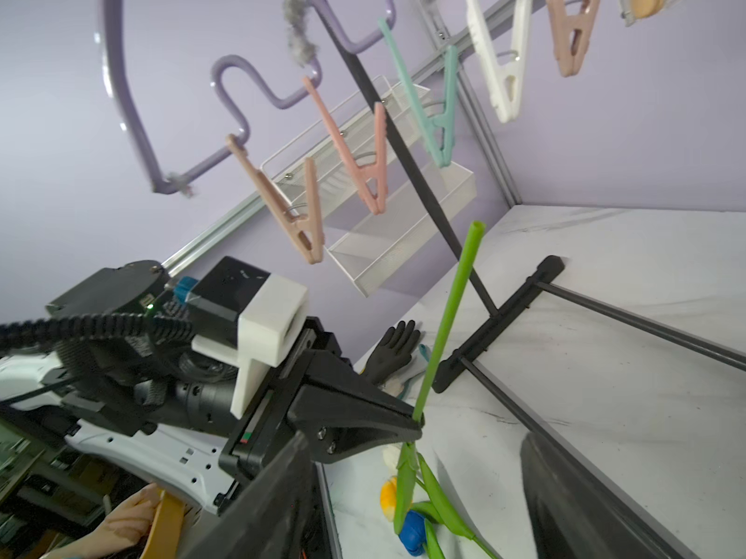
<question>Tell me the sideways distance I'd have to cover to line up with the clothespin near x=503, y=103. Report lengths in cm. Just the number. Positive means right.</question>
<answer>5.4</answer>
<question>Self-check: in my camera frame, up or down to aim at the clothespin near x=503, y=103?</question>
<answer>up</answer>
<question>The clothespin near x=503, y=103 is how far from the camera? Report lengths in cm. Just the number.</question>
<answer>19.2</answer>
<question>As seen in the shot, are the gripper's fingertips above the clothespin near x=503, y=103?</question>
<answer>no</answer>
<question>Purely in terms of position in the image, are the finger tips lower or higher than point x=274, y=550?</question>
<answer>higher</answer>
